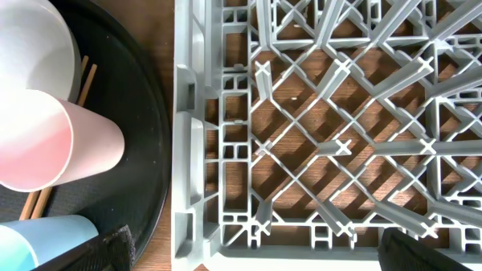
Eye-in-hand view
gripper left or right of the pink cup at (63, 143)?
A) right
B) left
A
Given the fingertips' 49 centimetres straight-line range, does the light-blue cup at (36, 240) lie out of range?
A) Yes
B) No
B
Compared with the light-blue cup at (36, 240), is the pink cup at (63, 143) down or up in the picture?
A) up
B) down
A
